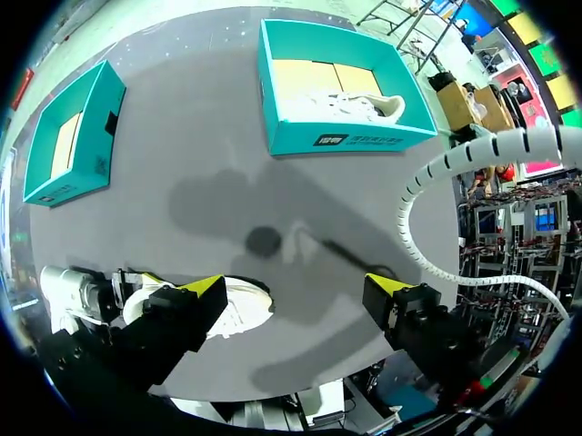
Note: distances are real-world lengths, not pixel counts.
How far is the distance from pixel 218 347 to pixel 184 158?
418 millimetres

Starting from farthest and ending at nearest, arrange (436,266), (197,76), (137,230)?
(436,266) → (197,76) → (137,230)

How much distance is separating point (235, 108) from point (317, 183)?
25.1 centimetres

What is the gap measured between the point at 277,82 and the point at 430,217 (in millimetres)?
568

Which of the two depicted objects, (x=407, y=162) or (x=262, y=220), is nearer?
(x=262, y=220)

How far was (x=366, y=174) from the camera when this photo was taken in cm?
43.2

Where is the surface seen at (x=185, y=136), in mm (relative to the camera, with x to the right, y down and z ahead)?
(-236, -156, 345)

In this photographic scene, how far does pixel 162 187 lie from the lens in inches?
12.90

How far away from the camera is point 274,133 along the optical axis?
300 millimetres

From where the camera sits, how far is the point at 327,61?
1.393 ft

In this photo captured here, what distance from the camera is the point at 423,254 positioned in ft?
1.52

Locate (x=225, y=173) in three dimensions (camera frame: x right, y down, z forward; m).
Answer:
(-0.139, -0.070, 0.361)

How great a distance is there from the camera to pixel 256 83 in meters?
0.39

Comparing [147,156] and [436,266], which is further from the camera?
[436,266]

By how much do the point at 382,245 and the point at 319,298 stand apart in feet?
0.64

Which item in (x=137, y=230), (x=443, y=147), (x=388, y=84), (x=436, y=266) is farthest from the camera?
(x=443, y=147)

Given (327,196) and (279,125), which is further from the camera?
(327,196)

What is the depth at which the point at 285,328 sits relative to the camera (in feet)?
1.18

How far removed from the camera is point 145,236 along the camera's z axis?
311mm

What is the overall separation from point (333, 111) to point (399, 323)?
0.35 meters

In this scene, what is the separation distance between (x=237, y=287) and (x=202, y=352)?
0.22 m

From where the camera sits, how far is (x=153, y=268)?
0.31 metres

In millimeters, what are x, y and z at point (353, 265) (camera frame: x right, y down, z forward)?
(131, 127, 407)
